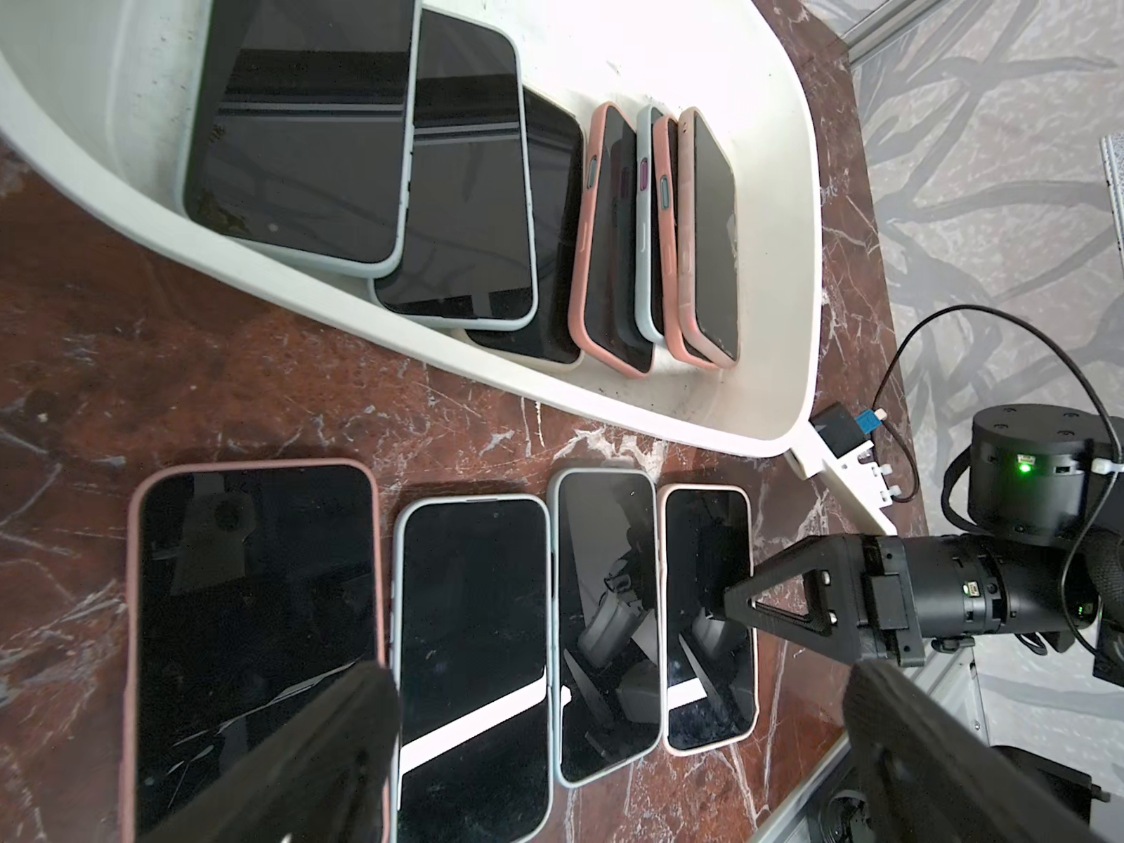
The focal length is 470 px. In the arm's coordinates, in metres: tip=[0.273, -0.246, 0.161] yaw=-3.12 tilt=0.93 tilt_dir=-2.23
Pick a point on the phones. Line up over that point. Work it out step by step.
Phones: pixel (471, 619)
Going straight down, the gripper lands at: (409, 602)
Offset right in the image ≈ 0.028 m
Offset up in the image ≈ -0.010 m
Image right, in the arm's axes = (cos(yaw), sin(yaw)) = (cos(-3.12), sin(-3.12)) = (-1.000, -0.022)
Image up, in the arm's axes = (-sin(yaw), cos(yaw)) = (0.022, -1.000)
Move = offset right * image right + offset up * image up = 0.028 * (-1.000, -0.022) + (-0.010) * (0.022, -1.000) = (-0.028, 0.009) m
Goal = tip + move = (0.273, -0.246) + (-0.028, 0.009) = (0.245, -0.237) m
Length of the move = sqrt((-0.028)^2 + 0.009^2) = 0.029 m
Lined up before moving (within 0.02 m)? 0.029 >= 0.02, so no
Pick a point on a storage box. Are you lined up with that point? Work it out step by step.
Storage box: pixel (751, 408)
Going straight down, the gripper lands at: (409, 602)
Offset right in the image ≈ 0.196 m
Offset up in the image ≈ 0.100 m
Image right, in the arm's axes = (cos(yaw), sin(yaw)) = (cos(-3.12), sin(-3.12)) = (-1.000, -0.022)
Image up, in the arm's axes = (-sin(yaw), cos(yaw)) = (0.022, -1.000)
Move = offset right * image right + offset up * image up = 0.196 * (-1.000, -0.022) + 0.100 * (0.022, -1.000) = (-0.194, -0.104) m
Goal = tip + move = (0.273, -0.246) + (-0.194, -0.104) = (0.079, -0.350) m
Length of the move = sqrt((-0.194)^2 + (-0.104)^2) = 0.220 m
Lined up (within 0.02 m)? 0.220 >= 0.02, so no
